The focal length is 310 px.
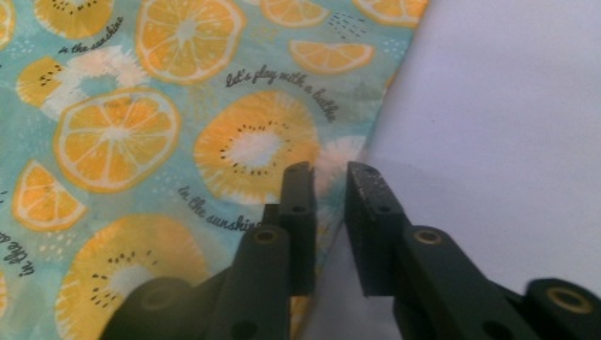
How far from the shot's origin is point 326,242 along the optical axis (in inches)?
3.60

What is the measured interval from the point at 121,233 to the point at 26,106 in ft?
0.25

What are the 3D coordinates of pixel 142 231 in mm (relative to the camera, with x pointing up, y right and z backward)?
(-21, -54, -105)

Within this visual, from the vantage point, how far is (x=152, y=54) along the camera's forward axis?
135 mm

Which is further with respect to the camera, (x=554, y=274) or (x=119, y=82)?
(x=119, y=82)

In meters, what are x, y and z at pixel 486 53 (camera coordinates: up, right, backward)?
(0.049, 0.078, -0.128)

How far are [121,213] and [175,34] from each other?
0.08 metres

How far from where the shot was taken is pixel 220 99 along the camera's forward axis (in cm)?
11.5

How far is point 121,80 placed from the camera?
0.433 ft

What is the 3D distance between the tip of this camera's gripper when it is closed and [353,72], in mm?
48

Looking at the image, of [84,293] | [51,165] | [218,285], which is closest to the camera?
[218,285]

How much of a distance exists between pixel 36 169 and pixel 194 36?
0.08 meters

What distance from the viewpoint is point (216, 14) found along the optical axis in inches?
5.48

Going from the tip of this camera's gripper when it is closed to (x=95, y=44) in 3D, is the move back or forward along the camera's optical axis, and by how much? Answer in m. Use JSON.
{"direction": "forward", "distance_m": 0.028}

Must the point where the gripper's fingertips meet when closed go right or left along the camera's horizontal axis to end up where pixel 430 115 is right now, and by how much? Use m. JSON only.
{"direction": "right", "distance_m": 0.041}

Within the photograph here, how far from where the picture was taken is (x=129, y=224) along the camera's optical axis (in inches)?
4.32

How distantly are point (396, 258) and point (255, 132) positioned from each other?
0.188ft

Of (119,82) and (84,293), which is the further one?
(119,82)

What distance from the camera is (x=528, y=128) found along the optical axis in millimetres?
115

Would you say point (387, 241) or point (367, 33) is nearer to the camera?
point (387, 241)

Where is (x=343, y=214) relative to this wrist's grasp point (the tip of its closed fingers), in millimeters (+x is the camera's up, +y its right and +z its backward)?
(-7, 4, 20)

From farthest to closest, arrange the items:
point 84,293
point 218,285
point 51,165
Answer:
point 51,165 → point 84,293 → point 218,285

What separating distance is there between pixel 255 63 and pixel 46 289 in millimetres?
106

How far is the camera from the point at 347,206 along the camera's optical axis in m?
0.09

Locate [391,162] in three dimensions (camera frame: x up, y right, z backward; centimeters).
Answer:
(0.3, 3.4, -11.3)

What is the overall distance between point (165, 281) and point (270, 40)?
10.6 cm

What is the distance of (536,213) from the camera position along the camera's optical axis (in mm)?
104
